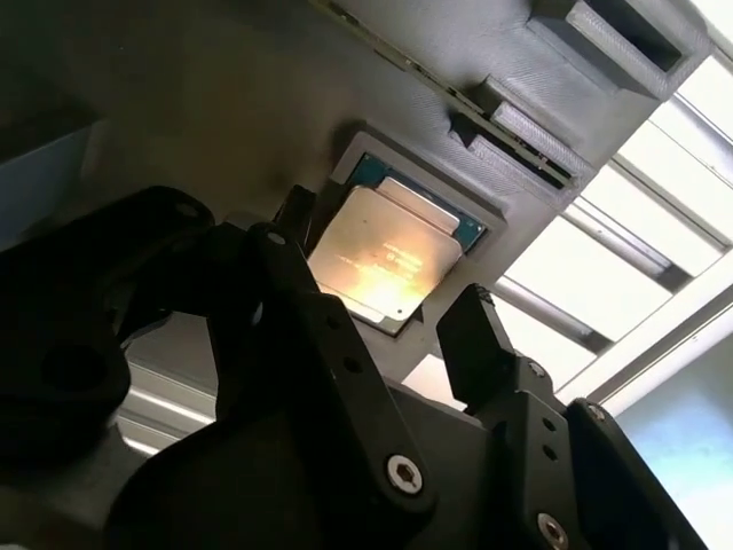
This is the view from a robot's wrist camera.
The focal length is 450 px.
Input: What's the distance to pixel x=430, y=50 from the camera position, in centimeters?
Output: Its depth is about 12.9 cm.
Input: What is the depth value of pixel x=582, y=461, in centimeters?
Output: 9.9 cm or so.
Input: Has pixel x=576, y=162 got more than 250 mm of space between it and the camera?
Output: No
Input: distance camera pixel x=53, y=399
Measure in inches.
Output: Approximately 2.1 in.
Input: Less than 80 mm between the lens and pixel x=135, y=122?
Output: No
